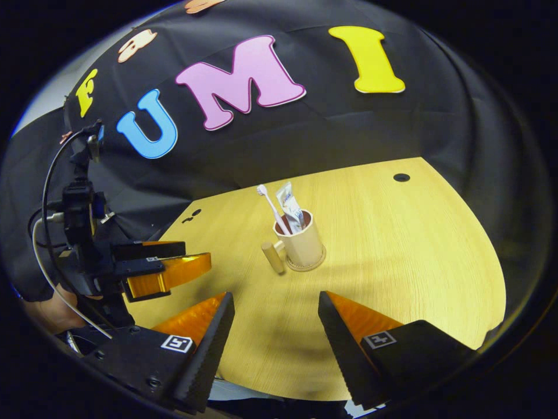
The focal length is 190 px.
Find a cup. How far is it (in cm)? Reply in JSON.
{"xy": [303, 245], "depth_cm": 31.7}
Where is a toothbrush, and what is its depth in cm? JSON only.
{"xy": [285, 228], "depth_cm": 33.0}
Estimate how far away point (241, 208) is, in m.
0.655
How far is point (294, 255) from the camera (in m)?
0.336
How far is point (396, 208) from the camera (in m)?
0.363
